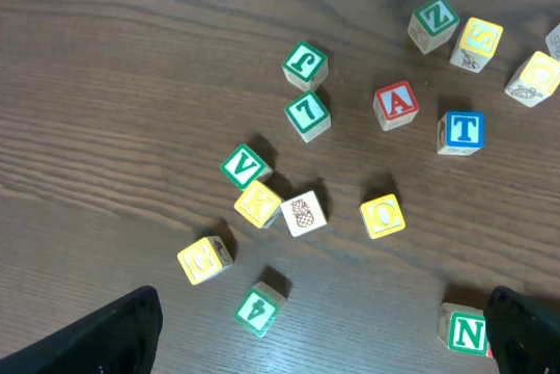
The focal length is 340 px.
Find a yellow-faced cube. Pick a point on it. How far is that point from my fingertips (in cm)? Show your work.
Where the fingertips would meet: pixel (316, 307), depth ≈ 9.5 cm
Yellow-faced cube: pixel (381, 211), depth ≈ 27.5 cm
Forward = object depth - fingertip depth = 27.5 - 9.5 = 18.0 cm
Right of the fingertips ≈ 5.1 cm
Down from the fingertips ≈ -1.4 cm
Straight-line distance = sqrt(forward^2 + right^2 + down^2) = sqrt(18.0^2 + 5.1^2 + (-1.4)^2) = 18.8 cm
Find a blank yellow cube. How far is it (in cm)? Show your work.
Position in the image: (205, 259)
Edges: (185, 270), (225, 247)
Size in pixels = sqrt((225 - 185)^2 + (270 - 247)^2) = 46 px
True size ≈ 3.8 cm
Depth = focal length * true size / size in pixels = 340 * 3.8 / 46 = 28.1 cm
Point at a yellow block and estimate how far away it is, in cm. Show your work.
Position in the image: (481, 32)
Edges: (463, 31), (498, 43)
Size in pixels = sqrt((498 - 463)^2 + (43 - 31)^2) = 37 px
True size ≈ 3.1 cm
Depth = focal length * true size / size in pixels = 340 * 3.1 / 37 = 28.5 cm
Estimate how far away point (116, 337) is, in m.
0.078
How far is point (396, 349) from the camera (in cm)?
29.0
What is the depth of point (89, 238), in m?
0.323
